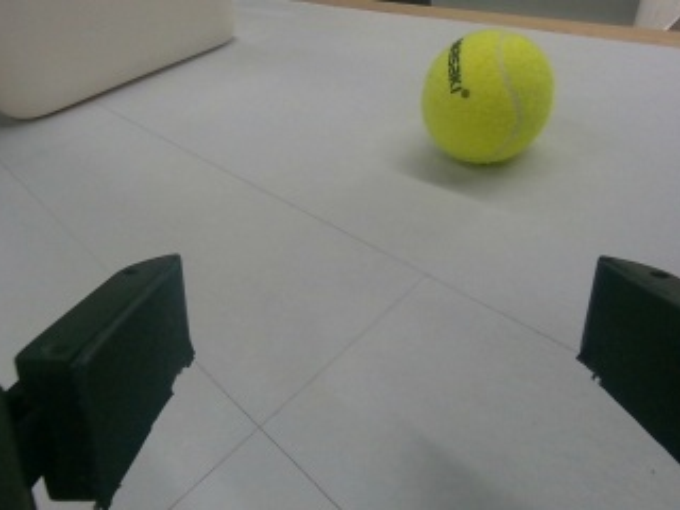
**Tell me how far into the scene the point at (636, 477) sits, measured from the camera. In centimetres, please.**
12.9cm

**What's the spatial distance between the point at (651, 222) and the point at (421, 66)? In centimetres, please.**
23.0cm

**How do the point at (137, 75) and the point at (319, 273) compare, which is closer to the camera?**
the point at (319, 273)

